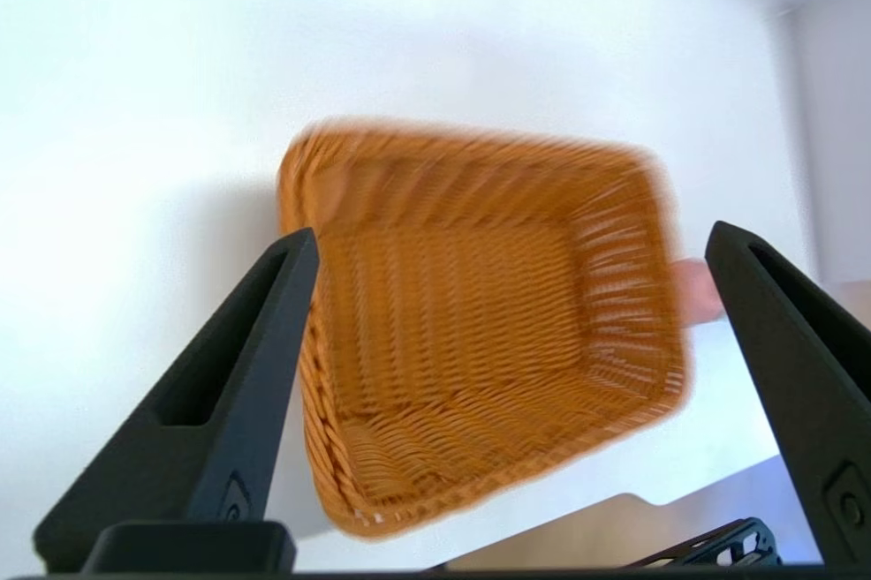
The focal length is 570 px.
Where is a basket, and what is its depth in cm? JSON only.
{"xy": [479, 315], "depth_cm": 42.1}
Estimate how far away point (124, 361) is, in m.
0.290
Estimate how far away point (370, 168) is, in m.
0.313
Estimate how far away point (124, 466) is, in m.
0.068
